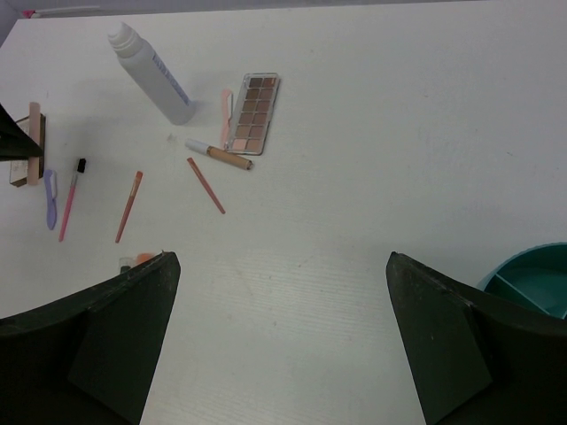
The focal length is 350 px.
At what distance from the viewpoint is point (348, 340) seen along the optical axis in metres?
0.352

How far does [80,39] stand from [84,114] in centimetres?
19.4

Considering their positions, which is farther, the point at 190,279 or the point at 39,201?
the point at 39,201

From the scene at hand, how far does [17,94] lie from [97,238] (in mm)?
384

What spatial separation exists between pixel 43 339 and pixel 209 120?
46.6cm

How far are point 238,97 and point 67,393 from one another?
469 mm

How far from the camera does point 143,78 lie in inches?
16.85

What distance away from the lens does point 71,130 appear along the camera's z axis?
0.564m

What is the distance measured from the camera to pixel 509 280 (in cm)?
30.7

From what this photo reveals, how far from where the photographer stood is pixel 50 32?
0.687 meters

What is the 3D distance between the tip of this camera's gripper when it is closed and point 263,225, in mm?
273

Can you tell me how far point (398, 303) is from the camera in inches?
5.24

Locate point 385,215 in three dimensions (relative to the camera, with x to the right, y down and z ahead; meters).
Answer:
(0.118, 0.005, 0.391)

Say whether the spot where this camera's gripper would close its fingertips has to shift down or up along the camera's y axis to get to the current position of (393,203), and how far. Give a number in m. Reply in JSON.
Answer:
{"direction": "up", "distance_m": 0.030}

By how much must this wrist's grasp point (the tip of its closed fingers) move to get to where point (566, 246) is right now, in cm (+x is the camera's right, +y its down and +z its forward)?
(21.1, 0.5, 10.6)

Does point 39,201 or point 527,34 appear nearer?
point 527,34

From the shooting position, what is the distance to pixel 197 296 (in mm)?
407

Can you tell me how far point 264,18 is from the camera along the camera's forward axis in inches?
21.94

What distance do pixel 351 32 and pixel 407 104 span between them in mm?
153

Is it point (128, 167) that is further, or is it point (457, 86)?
point (128, 167)

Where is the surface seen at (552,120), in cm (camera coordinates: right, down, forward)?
(30.5, -10.1, 38.6)

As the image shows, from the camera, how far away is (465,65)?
0.438m

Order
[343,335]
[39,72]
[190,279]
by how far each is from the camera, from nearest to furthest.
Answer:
[343,335], [190,279], [39,72]

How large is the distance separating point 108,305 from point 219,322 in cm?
31.5

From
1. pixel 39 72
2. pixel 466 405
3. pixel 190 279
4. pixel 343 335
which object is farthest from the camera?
pixel 39 72

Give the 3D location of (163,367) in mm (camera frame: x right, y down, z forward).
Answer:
(-130, 173, 385)

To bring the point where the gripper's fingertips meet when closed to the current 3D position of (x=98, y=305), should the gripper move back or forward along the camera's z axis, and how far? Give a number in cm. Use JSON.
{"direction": "back", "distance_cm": 6.1}
